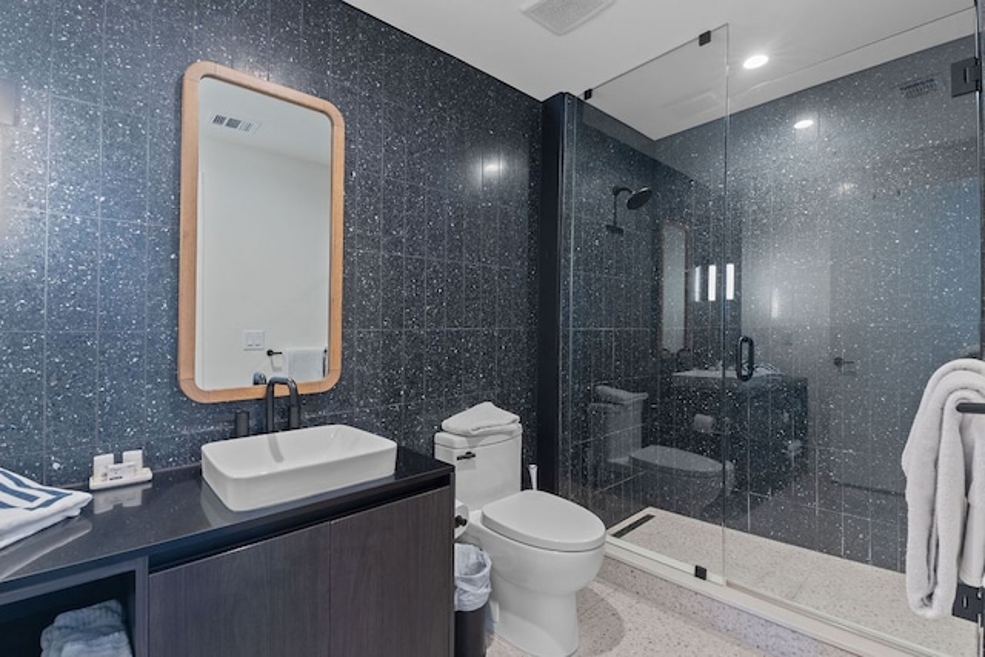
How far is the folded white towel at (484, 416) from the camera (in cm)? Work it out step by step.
Endpoints: (440, 427), (519, 416)
True size ≈ 36.6 cm
Size in the image = √((519 - 440)² + (427 - 416)²) = 80 px
Focal length ≈ 470 px
Depth = focal length · true size / size in the image = 470 · 36.6 / 80 = 215.0 cm
